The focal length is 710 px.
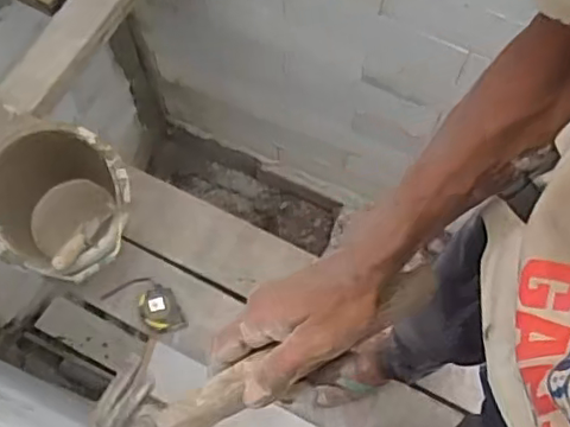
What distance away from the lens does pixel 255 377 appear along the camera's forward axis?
1.635ft

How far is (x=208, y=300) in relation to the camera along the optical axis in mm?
1523

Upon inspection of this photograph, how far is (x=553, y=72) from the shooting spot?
0.464 metres

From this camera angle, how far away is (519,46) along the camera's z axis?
0.474 metres

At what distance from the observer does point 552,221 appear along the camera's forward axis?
1.464ft

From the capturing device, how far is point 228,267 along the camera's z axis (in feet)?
5.028

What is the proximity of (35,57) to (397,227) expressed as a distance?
58.97 inches

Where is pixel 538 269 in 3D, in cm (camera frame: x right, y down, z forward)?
(15.9, 3.5, 44.0)

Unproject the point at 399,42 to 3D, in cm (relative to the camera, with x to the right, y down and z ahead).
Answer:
(36.9, -55.1, 225.7)

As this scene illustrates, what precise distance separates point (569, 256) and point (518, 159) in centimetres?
8.3

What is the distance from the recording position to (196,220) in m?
1.561

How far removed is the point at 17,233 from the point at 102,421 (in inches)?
40.37

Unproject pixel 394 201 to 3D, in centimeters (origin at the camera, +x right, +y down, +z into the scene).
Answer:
(8.0, -0.9, 51.2)

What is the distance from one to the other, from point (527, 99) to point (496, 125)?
2.6cm

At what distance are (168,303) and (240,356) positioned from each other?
38.13 inches

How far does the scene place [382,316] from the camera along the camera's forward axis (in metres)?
0.557

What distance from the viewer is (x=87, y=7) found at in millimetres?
1882

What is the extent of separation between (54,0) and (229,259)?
93.9 cm
